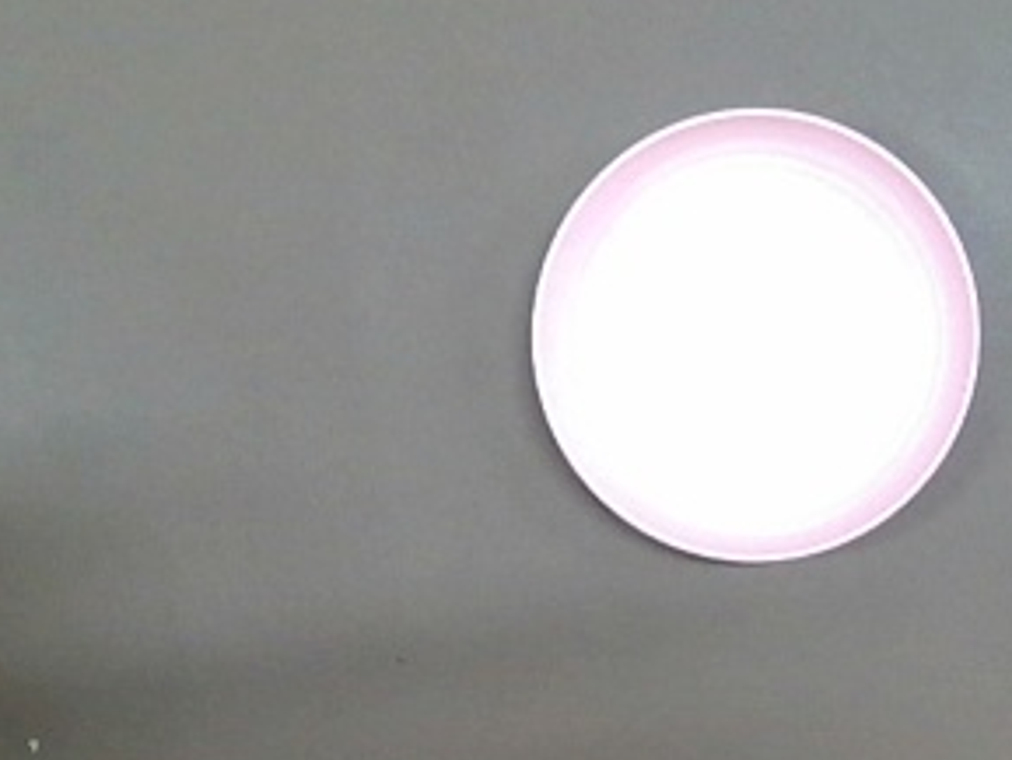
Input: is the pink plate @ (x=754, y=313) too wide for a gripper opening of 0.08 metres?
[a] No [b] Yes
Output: [b]
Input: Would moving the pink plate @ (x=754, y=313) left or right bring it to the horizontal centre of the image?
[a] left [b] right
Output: [a]
